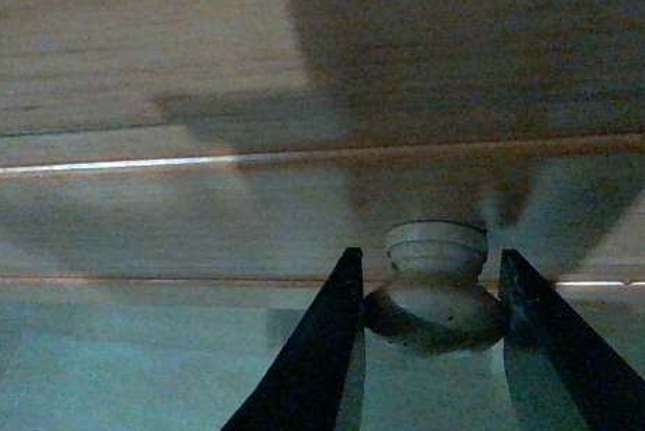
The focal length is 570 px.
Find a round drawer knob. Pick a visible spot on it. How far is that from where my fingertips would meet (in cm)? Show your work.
Where the fingertips would meet: pixel (430, 272), depth ≈ 10.2 cm
Round drawer knob: pixel (432, 280), depth ≈ 8.8 cm
Forward = object depth - fingertip depth = 8.8 - 10.2 = -1.4 cm
Right of the fingertips ≈ -0.1 cm
Down from the fingertips ≈ -0.2 cm
Straight-line distance = √(forward² + right² + down²) = √((-1.4)² + (-0.1)² + (-0.2)²) = 1.4 cm
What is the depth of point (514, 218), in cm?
9.3
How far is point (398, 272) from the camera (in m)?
0.092
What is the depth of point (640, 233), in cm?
9.6
